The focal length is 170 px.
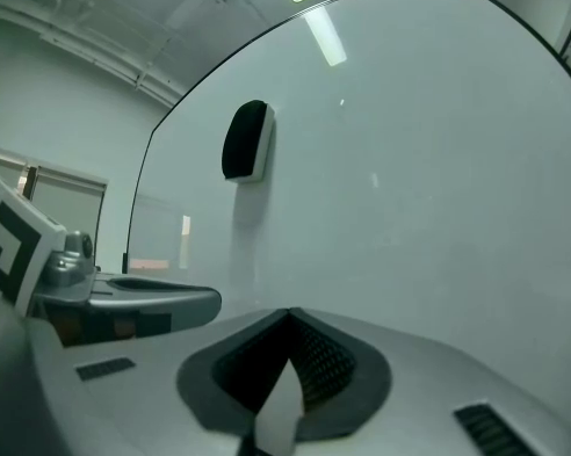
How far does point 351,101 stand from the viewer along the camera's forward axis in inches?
6.49

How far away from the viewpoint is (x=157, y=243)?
36.2 cm

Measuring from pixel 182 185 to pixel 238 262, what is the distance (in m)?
0.24

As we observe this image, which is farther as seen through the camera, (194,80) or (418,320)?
(194,80)

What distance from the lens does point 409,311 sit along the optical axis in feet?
0.37

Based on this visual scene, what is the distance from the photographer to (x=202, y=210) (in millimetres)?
268

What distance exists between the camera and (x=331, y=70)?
0.605 ft

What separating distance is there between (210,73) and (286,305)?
650 millimetres

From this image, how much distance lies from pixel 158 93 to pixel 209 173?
207.9 centimetres

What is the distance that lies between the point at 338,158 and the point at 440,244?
119mm

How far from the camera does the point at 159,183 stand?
1.373 ft

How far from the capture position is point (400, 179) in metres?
0.13

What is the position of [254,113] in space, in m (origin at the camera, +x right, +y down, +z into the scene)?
(-0.036, -0.133, 0.180)

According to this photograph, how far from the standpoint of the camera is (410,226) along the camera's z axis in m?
0.12

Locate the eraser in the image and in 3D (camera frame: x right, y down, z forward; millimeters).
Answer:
(246, 140), at (-44, -97, 181)

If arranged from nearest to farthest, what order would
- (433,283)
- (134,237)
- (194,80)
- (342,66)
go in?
1. (433,283)
2. (342,66)
3. (134,237)
4. (194,80)

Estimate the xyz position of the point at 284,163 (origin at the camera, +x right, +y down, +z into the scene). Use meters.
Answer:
(-0.001, -0.076, 0.196)

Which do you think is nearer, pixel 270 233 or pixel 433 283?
pixel 433 283
